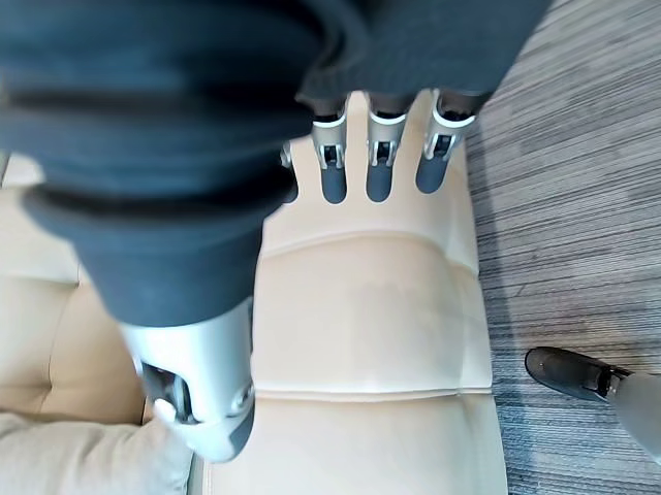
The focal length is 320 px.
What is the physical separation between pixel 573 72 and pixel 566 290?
43.1cm

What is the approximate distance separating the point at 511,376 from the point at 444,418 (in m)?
0.344

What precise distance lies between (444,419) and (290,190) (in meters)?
0.333

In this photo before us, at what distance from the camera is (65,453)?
0.408m

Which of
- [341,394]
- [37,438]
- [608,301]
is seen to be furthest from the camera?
[608,301]

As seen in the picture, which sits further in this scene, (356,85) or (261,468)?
(261,468)

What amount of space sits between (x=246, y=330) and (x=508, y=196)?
2.349 ft

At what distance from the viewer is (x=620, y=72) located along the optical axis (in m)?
0.583

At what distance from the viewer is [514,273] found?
612mm

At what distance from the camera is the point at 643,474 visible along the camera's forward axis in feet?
1.478

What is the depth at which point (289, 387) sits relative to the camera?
1.211ft

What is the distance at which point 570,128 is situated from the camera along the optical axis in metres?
0.613

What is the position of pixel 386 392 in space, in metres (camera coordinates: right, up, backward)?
(0.069, -0.128, -0.321)

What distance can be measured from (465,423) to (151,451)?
0.377 metres

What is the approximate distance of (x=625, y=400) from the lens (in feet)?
1.442

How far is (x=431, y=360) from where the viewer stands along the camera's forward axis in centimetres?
34.0

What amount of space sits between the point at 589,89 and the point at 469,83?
773mm

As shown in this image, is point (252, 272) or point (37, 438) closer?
point (252, 272)

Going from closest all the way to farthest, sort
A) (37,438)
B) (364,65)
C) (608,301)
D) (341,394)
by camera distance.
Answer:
(364,65)
(341,394)
(37,438)
(608,301)

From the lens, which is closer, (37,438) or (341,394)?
(341,394)

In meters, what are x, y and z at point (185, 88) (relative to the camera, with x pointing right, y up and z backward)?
(-0.017, 0.023, -0.042)

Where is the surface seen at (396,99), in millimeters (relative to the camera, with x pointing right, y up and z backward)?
(24, 50, -101)

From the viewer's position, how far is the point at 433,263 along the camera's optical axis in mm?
389
